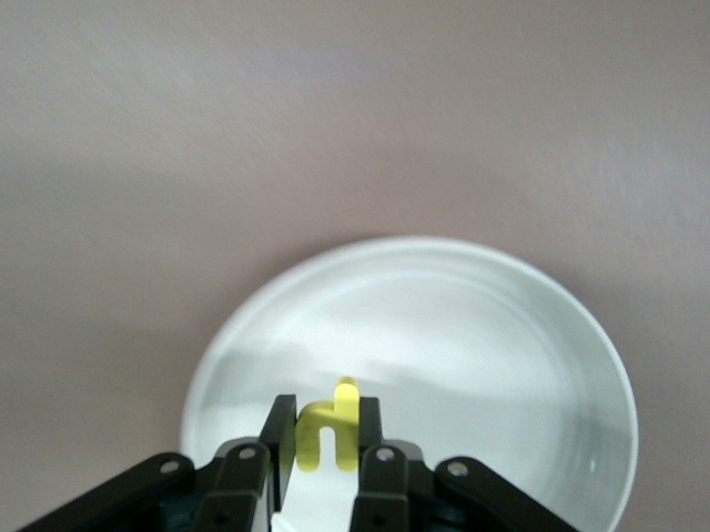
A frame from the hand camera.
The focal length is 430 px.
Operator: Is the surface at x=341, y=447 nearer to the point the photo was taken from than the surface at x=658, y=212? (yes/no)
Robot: Yes.
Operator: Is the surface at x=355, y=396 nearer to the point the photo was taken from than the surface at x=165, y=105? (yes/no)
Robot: Yes.
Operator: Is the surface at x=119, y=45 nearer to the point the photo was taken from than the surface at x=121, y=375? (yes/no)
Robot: Yes.
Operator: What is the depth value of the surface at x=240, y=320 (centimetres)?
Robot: 18
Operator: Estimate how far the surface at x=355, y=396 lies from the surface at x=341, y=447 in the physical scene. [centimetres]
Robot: 2
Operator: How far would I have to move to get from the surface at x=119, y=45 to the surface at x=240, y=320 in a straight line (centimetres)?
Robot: 13
